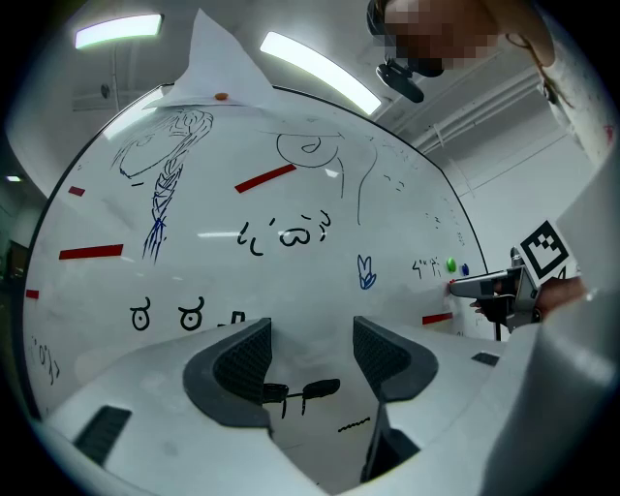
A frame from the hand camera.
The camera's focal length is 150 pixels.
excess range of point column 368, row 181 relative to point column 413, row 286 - 5 cm
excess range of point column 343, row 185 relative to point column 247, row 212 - 6 cm
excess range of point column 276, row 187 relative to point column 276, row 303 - 4 cm
